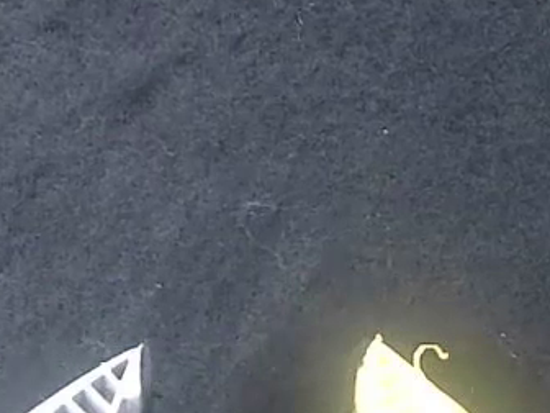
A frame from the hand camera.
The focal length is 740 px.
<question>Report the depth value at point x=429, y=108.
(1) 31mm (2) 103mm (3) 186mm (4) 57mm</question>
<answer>3</answer>
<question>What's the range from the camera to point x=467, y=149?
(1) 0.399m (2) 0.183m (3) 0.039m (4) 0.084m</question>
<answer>2</answer>
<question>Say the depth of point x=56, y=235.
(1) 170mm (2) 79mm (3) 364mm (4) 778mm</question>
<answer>1</answer>
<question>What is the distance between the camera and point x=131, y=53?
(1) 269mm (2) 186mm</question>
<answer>2</answer>
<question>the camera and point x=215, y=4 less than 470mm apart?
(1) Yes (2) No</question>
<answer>1</answer>
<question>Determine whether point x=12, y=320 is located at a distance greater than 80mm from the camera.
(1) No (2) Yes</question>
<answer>2</answer>
